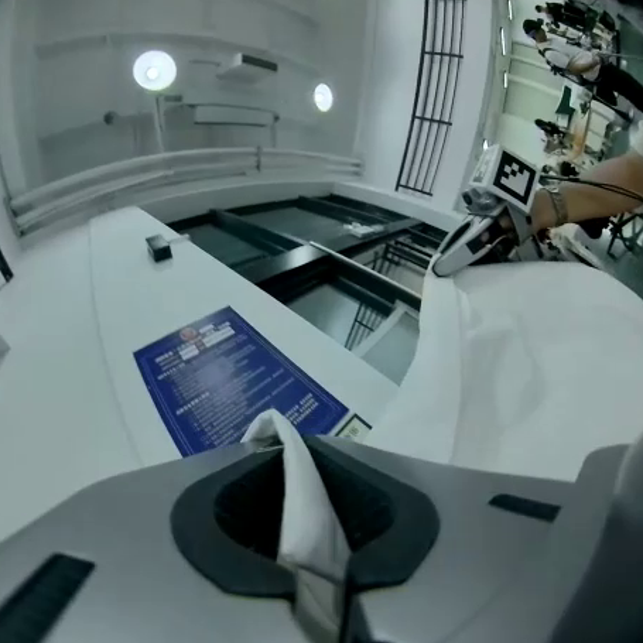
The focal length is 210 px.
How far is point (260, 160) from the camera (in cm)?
294.5
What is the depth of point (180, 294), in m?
0.670
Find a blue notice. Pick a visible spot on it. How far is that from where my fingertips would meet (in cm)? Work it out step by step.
Where the fingertips would meet: pixel (311, 429), depth ≈ 11.0 cm
Blue notice: pixel (215, 373), depth ≈ 46.1 cm
Ahead = object depth − fingertip depth = 46.1 − 11.0 = 35.1 cm
Right of the fingertips ≈ -19.1 cm
Down from the fingertips ≈ 4.3 cm
Total distance = √(ahead² + right² + down²) = √(35.1² + (-19.1)² + 4.3²) = 40.2 cm
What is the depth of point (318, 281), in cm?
162.4
